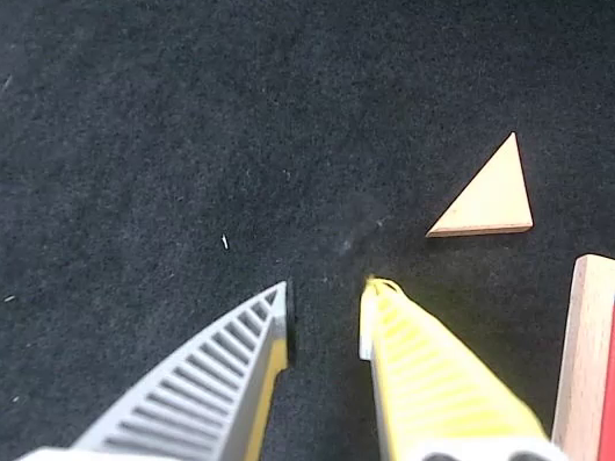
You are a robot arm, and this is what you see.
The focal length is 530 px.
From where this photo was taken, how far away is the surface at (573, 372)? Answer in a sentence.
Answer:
It's about 0.161 m away.
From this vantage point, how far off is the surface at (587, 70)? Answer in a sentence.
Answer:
The depth is 0.195 m.
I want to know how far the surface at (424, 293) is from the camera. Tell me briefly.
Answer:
Approximately 0.173 m.
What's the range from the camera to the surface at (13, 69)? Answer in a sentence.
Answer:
Its depth is about 0.188 m.
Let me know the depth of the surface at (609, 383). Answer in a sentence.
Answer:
Its depth is about 0.160 m.
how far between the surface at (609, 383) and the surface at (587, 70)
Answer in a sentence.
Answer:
That's roughly 0.113 m.
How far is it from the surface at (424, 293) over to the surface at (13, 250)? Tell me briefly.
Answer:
approx 0.132 m
